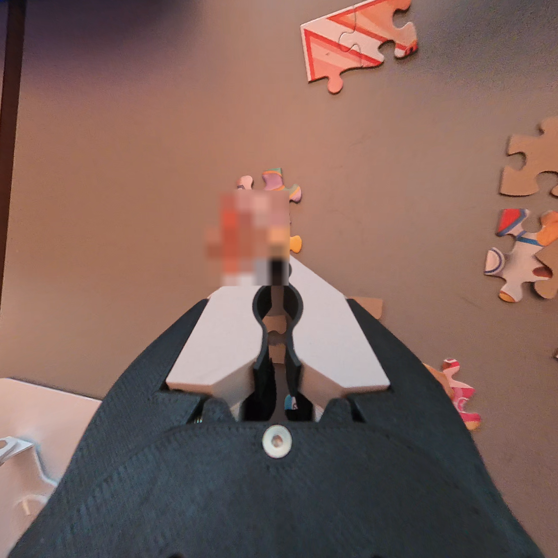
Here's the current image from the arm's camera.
(1) depth from camera for point (329, 278)
(in centimetres) Answer in a sentence.
Solution: I'd say 15.4 cm.
(2) Please report how much more distance separates the camera from point (3, 19) than from point (215, 387). (in centimetres) Tell me briefly.
Solution: 13.8 cm more distance.
(3) Estimate depth: point (459, 14). (in centimetres) Answer in a sentence.
Solution: The depth is 13.6 cm.
(4) Would you say point (146, 412) is behind point (15, 511), depth-wise, from the camera's view?
Solution: Nope.
(5) Check: point (192, 23) nearer than 26 cm to camera?
Solution: Yep.
(6) Find the distance between point (215, 387) and point (3, 19). (in centimetres) Answer in a sentence.
Solution: I'd say 36.2 cm.
(7) Estimate the distance that separates point (459, 14) and point (146, 412). (in centimetres) Tell me briefly.
Solution: Looks like 24.5 cm.
